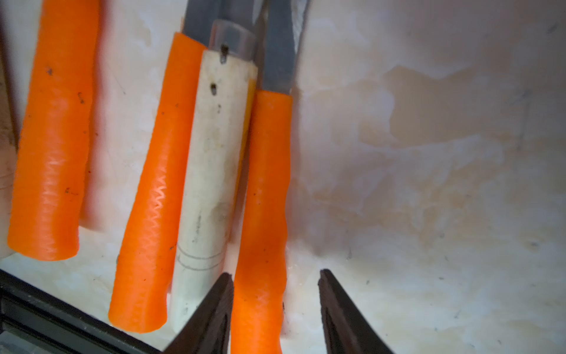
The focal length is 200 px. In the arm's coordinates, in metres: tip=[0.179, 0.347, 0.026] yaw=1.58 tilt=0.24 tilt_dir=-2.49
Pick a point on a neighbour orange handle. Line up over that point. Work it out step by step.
Neighbour orange handle: pixel (260, 280)
Where the gripper would land: (278, 282)
Gap right in the image: about -0.008 m
Gap up in the image: about 0.002 m
Image right, in the arm's axes = (cos(yaw), sin(yaw)) = (cos(1.58), sin(1.58)) = (-0.009, 1.000)
Image up, in the arm's axes = (-sin(yaw), cos(yaw)) = (-1.000, -0.009)
Move = gap right * image right + gap up * image up = -0.008 * (-0.009, 1.000) + 0.002 * (-1.000, -0.009) = (-0.002, -0.008) m
Target = tip + move = (0.179, 0.347) + (-0.002, -0.008) = (0.177, 0.339) m
Length of the move = sqrt((-0.002)^2 + (-0.008)^2) = 0.008 m
Lined up already (within 0.02 m)? 0.008 < 0.02, so yes
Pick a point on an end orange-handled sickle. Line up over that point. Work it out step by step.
End orange-handled sickle: pixel (146, 260)
Where the gripper would land: (278, 282)
Gap right in the image: about -0.065 m
Gap up in the image: about 0.008 m
Image right, in the arm's axes = (cos(yaw), sin(yaw)) = (cos(1.58), sin(1.58)) = (-0.009, 1.000)
Image up, in the arm's axes = (-sin(yaw), cos(yaw)) = (-1.000, -0.009)
Move = gap right * image right + gap up * image up = -0.065 * (-0.009, 1.000) + 0.008 * (-1.000, -0.009) = (-0.007, -0.065) m
Target = tip + move = (0.179, 0.347) + (-0.007, -0.065) = (0.172, 0.282) m
Length of the move = sqrt((-0.007)^2 + (-0.065)^2) = 0.065 m
Lined up already (within 0.02 m)? 0.065 >= 0.02, so no
